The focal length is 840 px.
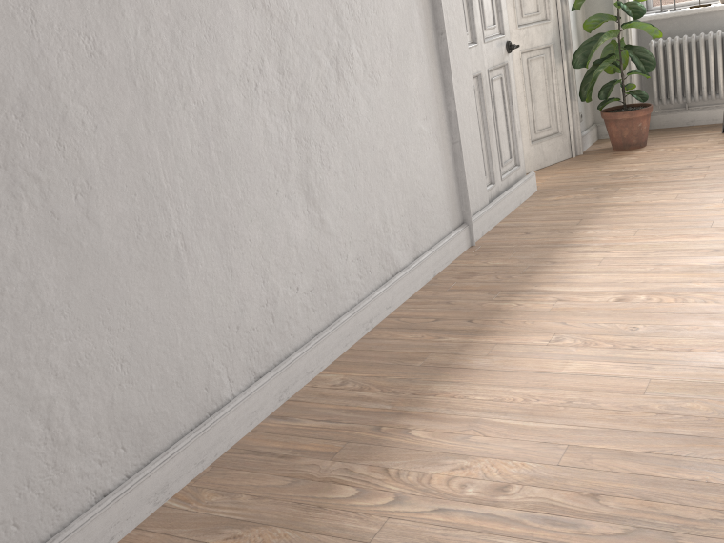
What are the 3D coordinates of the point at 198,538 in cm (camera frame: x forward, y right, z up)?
(242, -47, -76)

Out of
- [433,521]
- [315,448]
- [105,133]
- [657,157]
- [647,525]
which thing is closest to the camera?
[647,525]

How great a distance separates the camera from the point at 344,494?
8.24ft

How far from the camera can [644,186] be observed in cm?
541

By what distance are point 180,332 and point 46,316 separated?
0.54 metres

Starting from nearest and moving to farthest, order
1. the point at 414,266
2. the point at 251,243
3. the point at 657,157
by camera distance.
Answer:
the point at 251,243, the point at 414,266, the point at 657,157

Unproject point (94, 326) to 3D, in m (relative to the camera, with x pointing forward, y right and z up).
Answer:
(2.44, -0.77, -0.16)

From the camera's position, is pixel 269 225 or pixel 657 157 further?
pixel 657 157

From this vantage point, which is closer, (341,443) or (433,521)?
(433,521)

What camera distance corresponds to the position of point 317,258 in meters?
3.46

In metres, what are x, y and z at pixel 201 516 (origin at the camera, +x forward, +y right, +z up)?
(2.53, -0.48, -0.73)

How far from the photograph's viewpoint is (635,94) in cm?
642

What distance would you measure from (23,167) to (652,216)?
355 centimetres

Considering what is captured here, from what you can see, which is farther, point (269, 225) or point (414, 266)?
point (414, 266)

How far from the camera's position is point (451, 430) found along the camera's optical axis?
278 centimetres

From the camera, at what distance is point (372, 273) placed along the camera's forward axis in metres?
3.85

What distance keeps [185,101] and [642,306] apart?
6.63 ft

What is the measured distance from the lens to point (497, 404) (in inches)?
114

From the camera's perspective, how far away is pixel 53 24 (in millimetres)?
2320

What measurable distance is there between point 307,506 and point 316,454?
30cm

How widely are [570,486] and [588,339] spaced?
1.03 metres

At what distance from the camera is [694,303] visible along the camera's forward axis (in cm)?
344

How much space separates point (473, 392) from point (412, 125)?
1.68 m
